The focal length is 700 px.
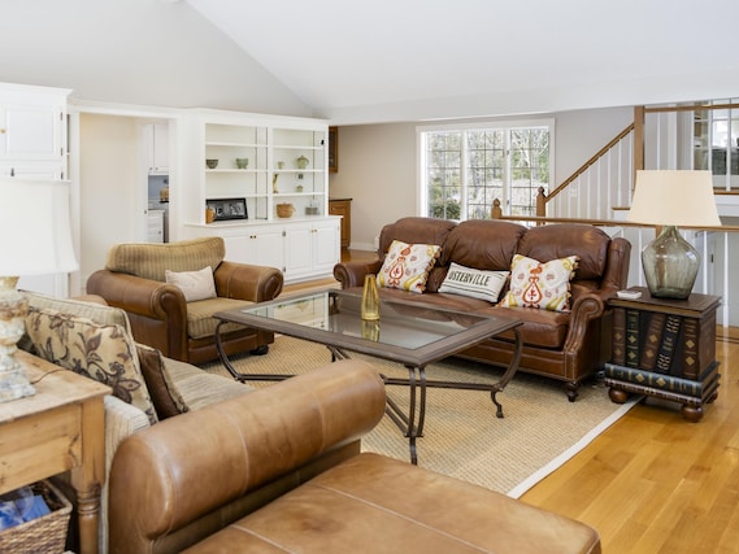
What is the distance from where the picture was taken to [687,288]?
4.00 m

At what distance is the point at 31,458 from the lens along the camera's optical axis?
1.70 metres

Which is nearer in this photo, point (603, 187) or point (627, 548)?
point (627, 548)

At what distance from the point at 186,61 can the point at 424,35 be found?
266 centimetres

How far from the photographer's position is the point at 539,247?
4.92 meters

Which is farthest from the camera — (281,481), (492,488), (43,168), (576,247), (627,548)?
(43,168)

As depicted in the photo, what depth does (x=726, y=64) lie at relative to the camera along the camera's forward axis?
234 inches

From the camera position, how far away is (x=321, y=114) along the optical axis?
30.2 ft

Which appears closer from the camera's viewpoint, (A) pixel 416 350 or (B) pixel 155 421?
(B) pixel 155 421

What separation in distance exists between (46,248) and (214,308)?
3142 mm

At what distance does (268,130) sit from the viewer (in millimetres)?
8334

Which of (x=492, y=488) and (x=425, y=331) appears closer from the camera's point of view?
(x=492, y=488)

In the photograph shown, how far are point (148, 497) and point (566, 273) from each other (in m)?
3.48

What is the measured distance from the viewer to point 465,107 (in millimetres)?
7767

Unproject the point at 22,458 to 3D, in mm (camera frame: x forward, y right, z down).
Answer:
(1679, -840, 440)

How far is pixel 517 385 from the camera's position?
4.52m

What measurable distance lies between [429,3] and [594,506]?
4774 mm

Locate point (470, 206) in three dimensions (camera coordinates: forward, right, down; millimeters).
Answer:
(10693, 1553, -1075)

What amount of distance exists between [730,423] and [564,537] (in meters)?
2.57

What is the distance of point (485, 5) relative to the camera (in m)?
6.06

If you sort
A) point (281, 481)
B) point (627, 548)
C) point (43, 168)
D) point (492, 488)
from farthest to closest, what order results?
point (43, 168), point (492, 488), point (627, 548), point (281, 481)

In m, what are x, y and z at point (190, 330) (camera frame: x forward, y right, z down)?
(4.65, -1.20, 0.36)

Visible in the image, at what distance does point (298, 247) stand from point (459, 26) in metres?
3.38
